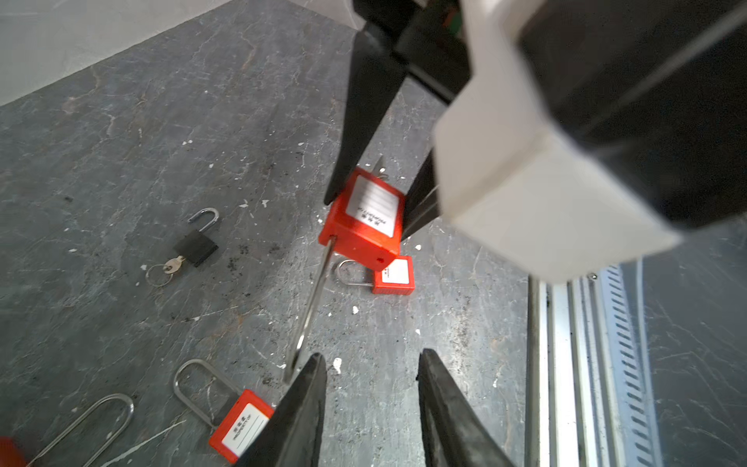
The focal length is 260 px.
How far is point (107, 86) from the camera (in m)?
0.381
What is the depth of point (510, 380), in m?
0.276
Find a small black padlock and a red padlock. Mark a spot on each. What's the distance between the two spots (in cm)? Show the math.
Small black padlock: pixel (195, 247), depth ≈ 27.4 cm
Red padlock: pixel (364, 219), depth ≈ 13.1 cm
Gap in the image plane ≈ 18.3 cm
Depth gap = 27.4 - 13.1 = 14.3 cm
Straight-line distance = √(gap in the image plane² + depth gap²) = √(18.3² + 14.3²) = 23.2 cm
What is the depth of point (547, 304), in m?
0.340
